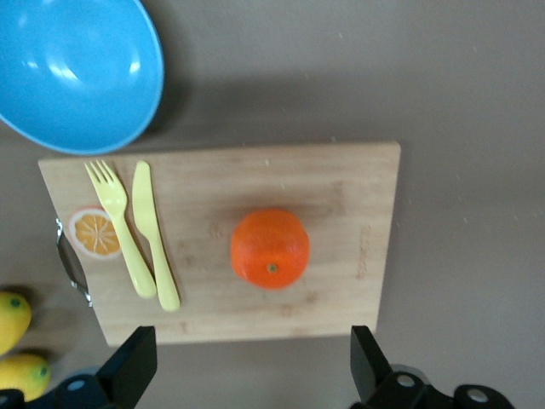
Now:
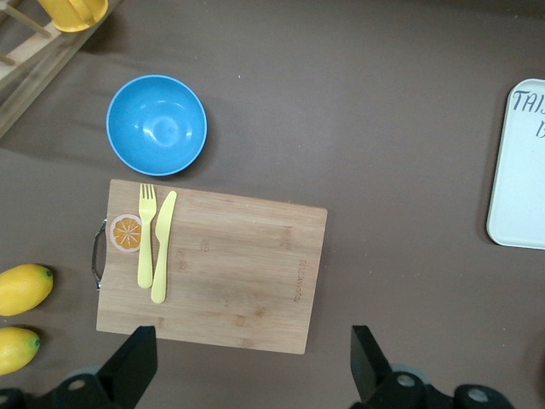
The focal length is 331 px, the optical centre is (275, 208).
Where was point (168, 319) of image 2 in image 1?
[192, 322]
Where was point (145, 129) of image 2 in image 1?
[52, 66]
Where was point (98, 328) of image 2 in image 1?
[110, 343]
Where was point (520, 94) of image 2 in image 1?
out of view
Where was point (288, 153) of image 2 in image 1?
[322, 54]
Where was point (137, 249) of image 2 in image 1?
[119, 253]
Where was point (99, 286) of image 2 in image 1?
[90, 301]
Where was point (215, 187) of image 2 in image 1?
[208, 138]
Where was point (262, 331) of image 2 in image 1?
[318, 317]
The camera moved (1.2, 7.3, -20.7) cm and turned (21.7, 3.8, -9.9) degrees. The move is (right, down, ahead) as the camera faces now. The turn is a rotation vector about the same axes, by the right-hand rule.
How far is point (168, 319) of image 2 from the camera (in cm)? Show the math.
In image 1: (192, 322)
Lens distortion: small
Without the rotation = (192, 322) rotated by (-21.7, -3.8, 9.9) degrees = (109, 473)
Shift in y = 473 − 319 = 154 px
Pixels from centre = 473 − 208 = 265 px
Depth = (focal length × move down − pixels from centre × move ahead) ÷ shift = (331 × 7.3 − 265 × (-20.7)) ÷ 154 = (2416.3 − (-5485.5)) ÷ 154 = 7901.8 ÷ 154 = 51.3 cm
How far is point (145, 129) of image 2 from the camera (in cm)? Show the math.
In image 1: (52, 66)
Lens distortion: small
Without the rotation = (52, 66) rotated by (-21.7, -3.8, 9.9) degrees = (60, 161)
Shift in x = 60 − 145 = -85 px
Pixels from centre = 60 − 275 = -215 px
Depth = (focal length × move right − pixels from centre × move ahead) ÷ shift = (331 × 1.2 − (-215) × (-20.7)) ÷ (-85) = (397.2 − 4450.5) ÷ (-85) = -4053.3 ÷ (-85) = 47.7 cm
